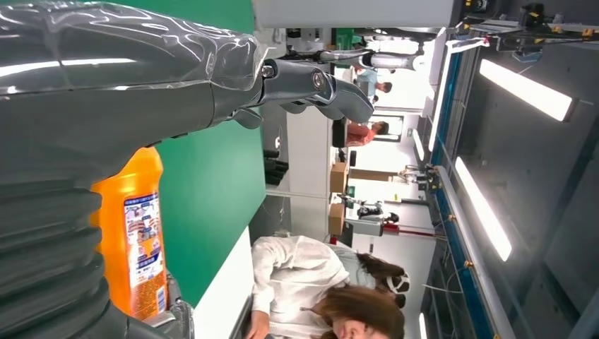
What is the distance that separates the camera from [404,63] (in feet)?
4.73

